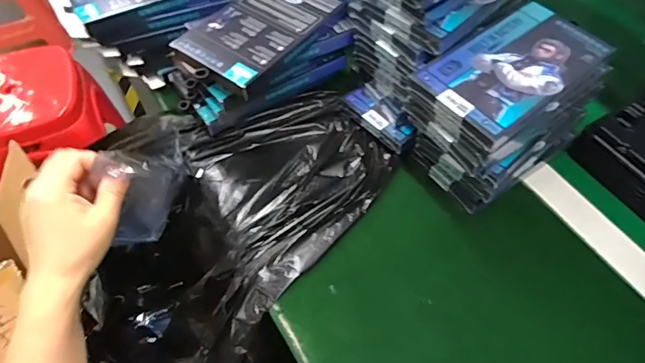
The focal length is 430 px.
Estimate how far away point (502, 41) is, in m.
0.381
